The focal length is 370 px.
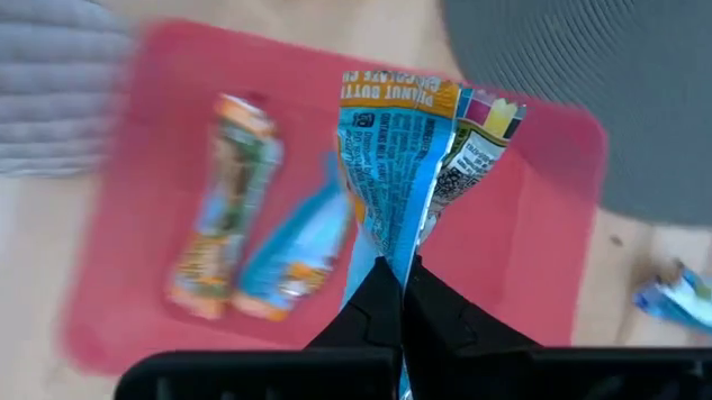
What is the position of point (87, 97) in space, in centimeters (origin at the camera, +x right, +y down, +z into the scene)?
(-14.4, -5.5, 19.4)

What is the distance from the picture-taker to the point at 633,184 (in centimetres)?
25.0

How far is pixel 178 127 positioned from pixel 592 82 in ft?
0.939

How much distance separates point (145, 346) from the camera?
9.27 inches

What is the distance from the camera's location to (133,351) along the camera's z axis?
0.760ft

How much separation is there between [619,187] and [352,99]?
245 mm

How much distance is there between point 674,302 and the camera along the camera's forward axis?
231 mm

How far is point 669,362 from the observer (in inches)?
1.37

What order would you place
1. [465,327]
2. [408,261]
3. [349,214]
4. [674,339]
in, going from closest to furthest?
[465,327], [408,261], [349,214], [674,339]

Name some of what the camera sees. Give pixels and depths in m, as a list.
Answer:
- red tray (535, 212): 0.249 m

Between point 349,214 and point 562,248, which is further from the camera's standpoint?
point 562,248

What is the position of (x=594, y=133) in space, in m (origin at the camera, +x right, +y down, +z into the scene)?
(0.125, -0.035, 0.189)

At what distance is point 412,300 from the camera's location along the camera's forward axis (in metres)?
0.080

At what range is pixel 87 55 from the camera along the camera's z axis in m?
0.187

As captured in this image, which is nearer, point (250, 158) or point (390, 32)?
point (250, 158)

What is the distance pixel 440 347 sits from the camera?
0.210ft

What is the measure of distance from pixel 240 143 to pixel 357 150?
0.155 meters

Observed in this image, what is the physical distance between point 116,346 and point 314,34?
0.806 feet
